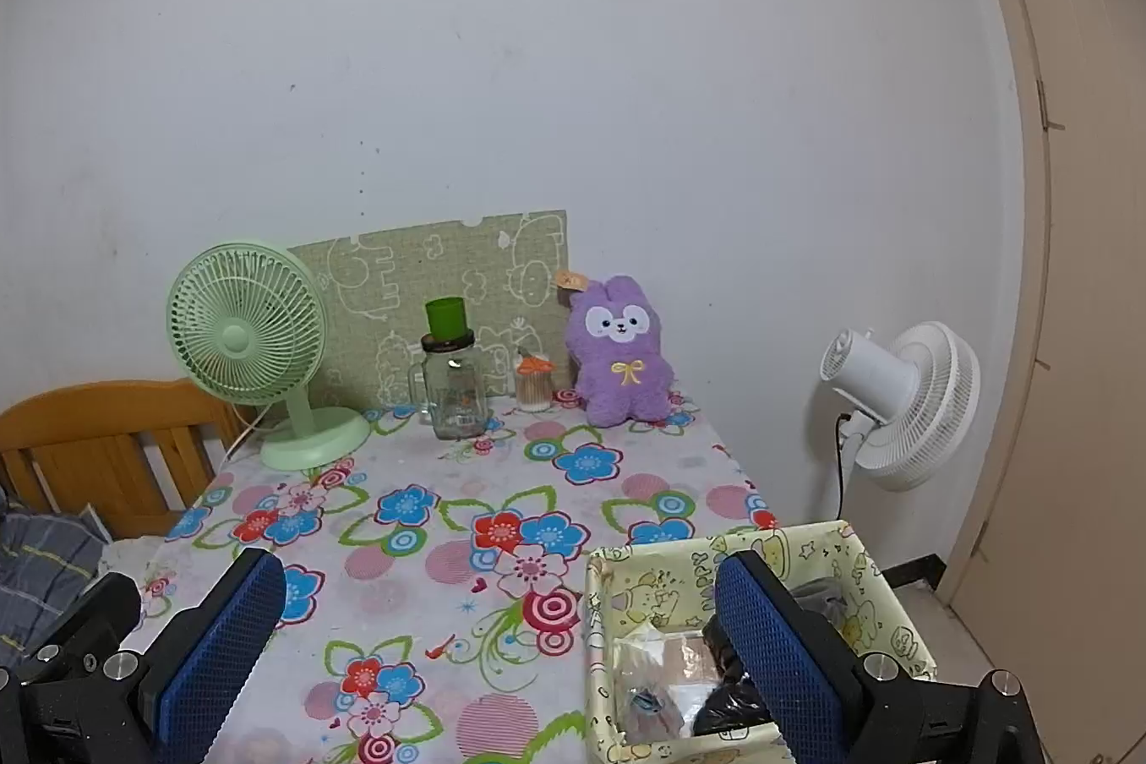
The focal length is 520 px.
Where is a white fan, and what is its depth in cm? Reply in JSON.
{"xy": [918, 389], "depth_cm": 60.5}
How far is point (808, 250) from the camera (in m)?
0.732
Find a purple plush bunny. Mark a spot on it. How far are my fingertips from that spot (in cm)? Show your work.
Where the fingertips would meet: at (503, 549), depth ≈ 12.9 cm
Purple plush bunny: at (613, 335), depth ≈ 68.9 cm
Forward = object depth - fingertip depth = 68.9 - 12.9 = 56.0 cm
Right of the fingertips ≈ 15.3 cm
Down from the fingertips ≈ -13.1 cm
Straight-line distance = √(forward² + right² + down²) = √(56.0² + 15.3² + (-13.1)²) = 59.5 cm
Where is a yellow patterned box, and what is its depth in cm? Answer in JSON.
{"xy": [664, 584], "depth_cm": 32.9}
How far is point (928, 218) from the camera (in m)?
0.686
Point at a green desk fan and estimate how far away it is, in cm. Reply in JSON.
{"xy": [247, 313], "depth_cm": 54.9}
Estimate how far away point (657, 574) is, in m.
0.328
